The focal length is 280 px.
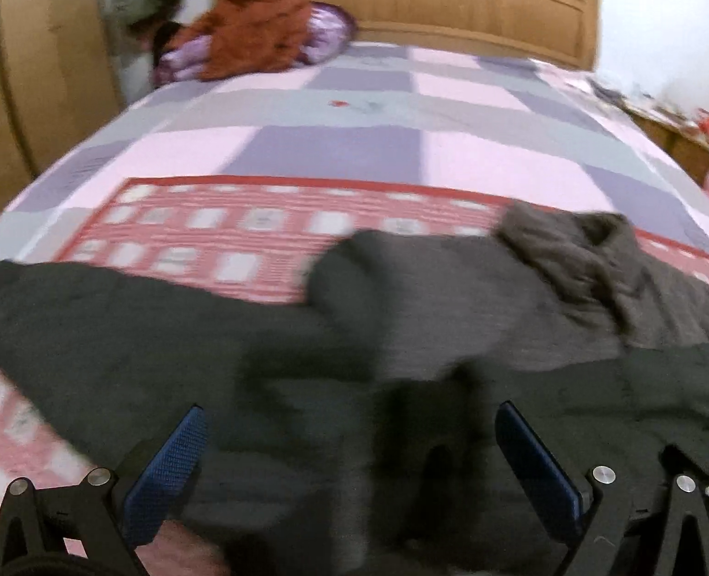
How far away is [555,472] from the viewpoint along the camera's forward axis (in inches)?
2.19

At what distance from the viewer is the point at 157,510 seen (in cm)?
5.1

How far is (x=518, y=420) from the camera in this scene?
0.081 m

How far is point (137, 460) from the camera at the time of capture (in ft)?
0.186

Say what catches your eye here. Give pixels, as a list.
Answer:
- jacket (398, 357)

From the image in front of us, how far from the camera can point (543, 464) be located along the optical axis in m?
0.062

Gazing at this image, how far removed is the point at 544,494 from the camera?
0.187 feet
